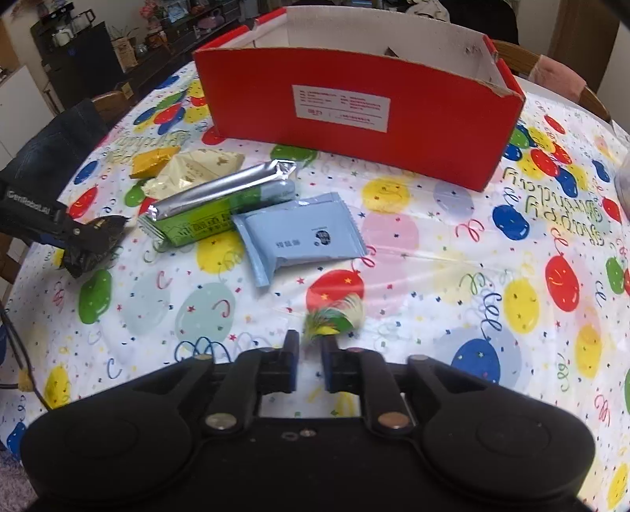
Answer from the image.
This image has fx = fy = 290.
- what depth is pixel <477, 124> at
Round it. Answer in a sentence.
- It's about 7 inches away.
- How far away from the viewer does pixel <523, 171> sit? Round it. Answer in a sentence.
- I'd estimate 10 inches.
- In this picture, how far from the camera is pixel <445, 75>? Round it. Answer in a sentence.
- It's roughly 6 inches from the lens.
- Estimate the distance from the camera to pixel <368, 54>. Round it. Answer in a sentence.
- I'd estimate 6 inches.
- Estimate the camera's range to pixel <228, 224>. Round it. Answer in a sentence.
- It's roughly 9 inches from the lens.
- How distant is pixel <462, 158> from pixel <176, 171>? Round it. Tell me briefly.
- roughly 9 inches
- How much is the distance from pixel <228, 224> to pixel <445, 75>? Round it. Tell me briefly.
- About 8 inches.
